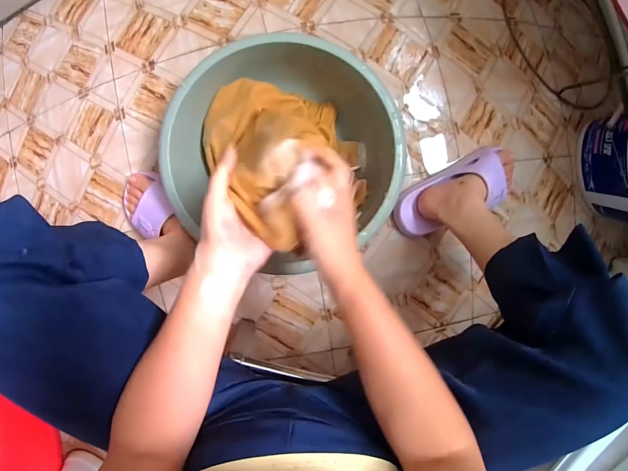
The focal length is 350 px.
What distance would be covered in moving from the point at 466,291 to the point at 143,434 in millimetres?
613

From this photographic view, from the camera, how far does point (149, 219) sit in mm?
545

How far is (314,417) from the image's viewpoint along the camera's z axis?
0.332 metres

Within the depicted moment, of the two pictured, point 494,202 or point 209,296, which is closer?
point 209,296

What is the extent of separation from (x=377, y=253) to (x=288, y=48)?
38.1 cm

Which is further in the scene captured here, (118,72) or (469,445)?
(118,72)

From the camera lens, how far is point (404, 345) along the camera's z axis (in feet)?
1.031

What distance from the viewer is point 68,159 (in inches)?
22.56

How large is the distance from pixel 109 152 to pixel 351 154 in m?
0.445

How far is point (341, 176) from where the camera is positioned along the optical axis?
1.242 feet

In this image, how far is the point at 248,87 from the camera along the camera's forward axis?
50.4 cm

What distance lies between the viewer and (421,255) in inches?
25.57

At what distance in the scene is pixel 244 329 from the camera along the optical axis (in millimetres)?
630

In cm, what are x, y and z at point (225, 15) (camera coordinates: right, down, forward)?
(-14.7, -41.4, 55.1)

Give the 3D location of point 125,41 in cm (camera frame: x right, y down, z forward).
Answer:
(-34.4, -38.9, 53.9)

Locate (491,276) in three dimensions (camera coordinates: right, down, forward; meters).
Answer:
(0.247, 0.050, 0.443)

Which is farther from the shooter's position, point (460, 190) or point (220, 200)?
point (460, 190)

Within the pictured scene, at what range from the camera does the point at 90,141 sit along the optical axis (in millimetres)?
570

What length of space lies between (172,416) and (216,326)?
9.8 centimetres

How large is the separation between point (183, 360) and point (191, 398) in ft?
0.123

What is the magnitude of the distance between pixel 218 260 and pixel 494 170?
0.498m
